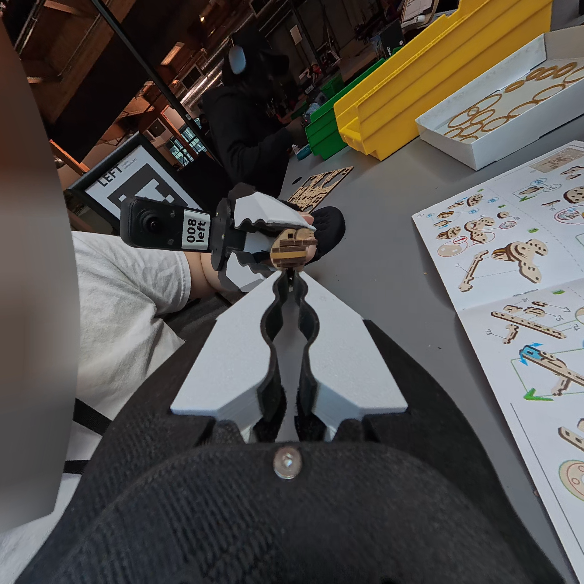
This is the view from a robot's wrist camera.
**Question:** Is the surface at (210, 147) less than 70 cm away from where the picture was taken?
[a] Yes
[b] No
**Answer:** b

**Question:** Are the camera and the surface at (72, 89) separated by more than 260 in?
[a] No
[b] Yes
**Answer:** a

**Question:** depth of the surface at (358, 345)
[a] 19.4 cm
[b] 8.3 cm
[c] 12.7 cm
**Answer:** b

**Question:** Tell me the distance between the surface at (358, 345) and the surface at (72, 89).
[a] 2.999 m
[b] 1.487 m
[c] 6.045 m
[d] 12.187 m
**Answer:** c

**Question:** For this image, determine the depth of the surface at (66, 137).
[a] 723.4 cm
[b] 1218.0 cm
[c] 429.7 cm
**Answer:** c

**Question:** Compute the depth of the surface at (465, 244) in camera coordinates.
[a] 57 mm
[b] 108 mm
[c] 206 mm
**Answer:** c

